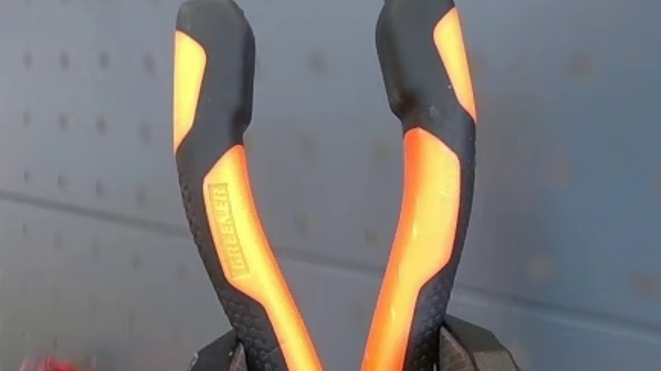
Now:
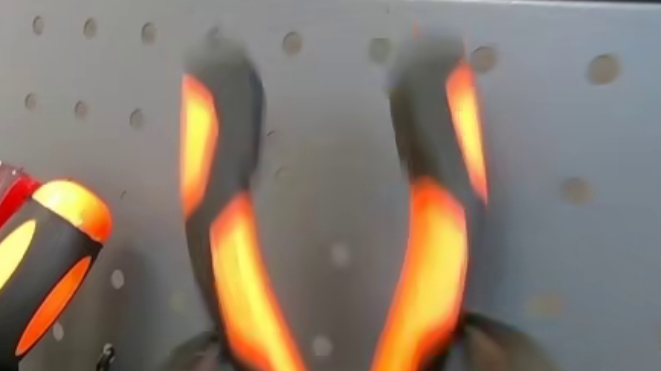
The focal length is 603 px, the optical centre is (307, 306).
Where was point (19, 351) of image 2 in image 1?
out of view
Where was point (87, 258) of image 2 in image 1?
out of view
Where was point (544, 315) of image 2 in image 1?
out of view
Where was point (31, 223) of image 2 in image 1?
out of view
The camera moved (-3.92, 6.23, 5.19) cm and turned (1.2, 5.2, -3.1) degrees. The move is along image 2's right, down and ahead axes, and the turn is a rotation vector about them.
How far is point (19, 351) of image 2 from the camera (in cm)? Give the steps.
Match in image 1: out of view, so can't triangulate
Depth by eye ≈ 16.1 cm
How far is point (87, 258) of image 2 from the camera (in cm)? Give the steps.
Match in image 1: out of view, so can't triangulate
Depth by eye ≈ 16.3 cm
